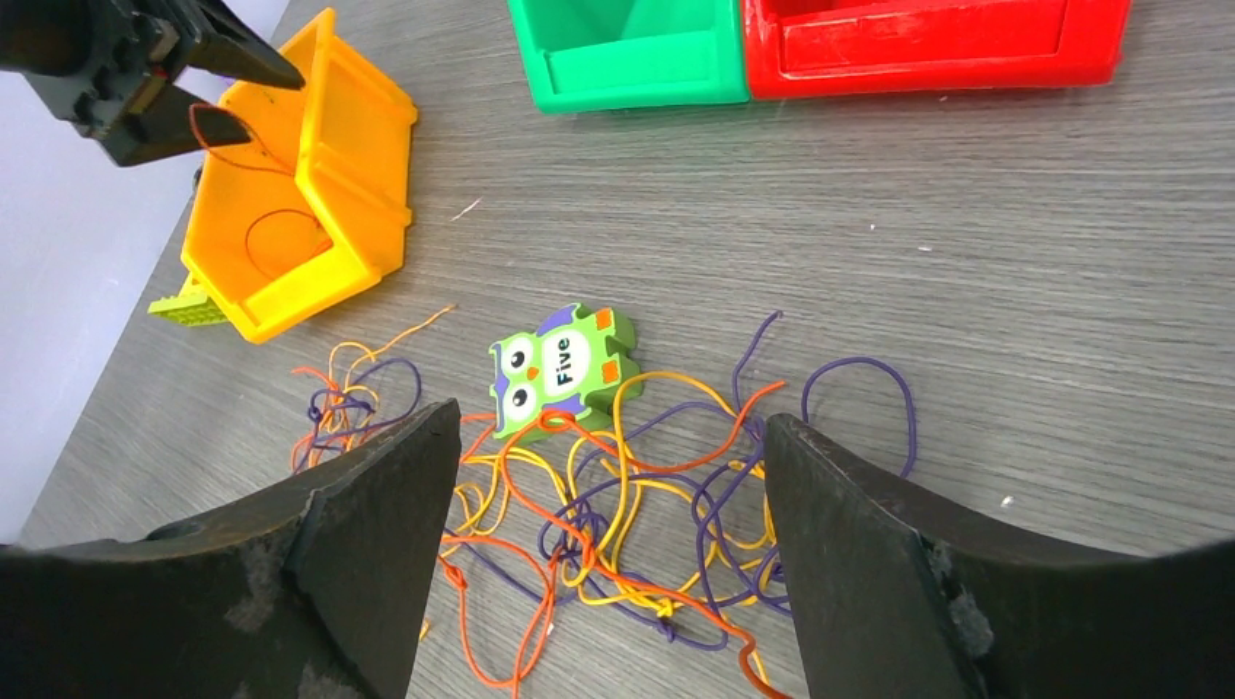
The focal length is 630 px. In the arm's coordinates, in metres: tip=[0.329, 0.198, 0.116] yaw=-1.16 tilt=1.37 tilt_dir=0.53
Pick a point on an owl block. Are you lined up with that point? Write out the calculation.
Owl block: at (564, 364)
Where the gripper would land if lowered straight down: (758, 502)
Offset right in the picture: about -0.074 m
Offset up in the picture: about 0.064 m
Picture right, in the arm's axes = (cos(yaw), sin(yaw)) = (cos(-1.16), sin(-1.16)) = (0.399, -0.917)
Picture up, in the arm's axes = (-sin(yaw), cos(yaw)) = (0.917, 0.399)
Move = offset right * picture right + offset up * picture up = -0.074 * (0.399, -0.917) + 0.064 * (0.917, 0.399) = (0.029, 0.093) m
Target = tip + move = (0.329, 0.198) + (0.029, 0.093) = (0.358, 0.291) m
Length of the move = sqrt(0.029^2 + 0.093^2) = 0.097 m
Lined up (within 0.02 m)? 0.097 >= 0.02, so no
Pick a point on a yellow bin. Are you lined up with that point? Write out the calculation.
Yellow bin: at (293, 241)
Where the gripper would land if lowered straight down: (758, 502)
Offset right in the picture: about -0.312 m
Offset up in the picture: about 0.213 m
Picture right, in the arm's axes = (cos(yaw), sin(yaw)) = (cos(-1.16), sin(-1.16)) = (0.399, -0.917)
Picture up, in the arm's axes = (-sin(yaw), cos(yaw)) = (0.917, 0.399)
Move = offset right * picture right + offset up * picture up = -0.312 * (0.399, -0.917) + 0.213 * (0.917, 0.399) = (0.071, 0.371) m
Target = tip + move = (0.329, 0.198) + (0.071, 0.371) = (0.400, 0.569) m
Length of the move = sqrt(0.071^2 + 0.371^2) = 0.378 m
Lined up (within 0.02 m)? 0.378 >= 0.02, so no
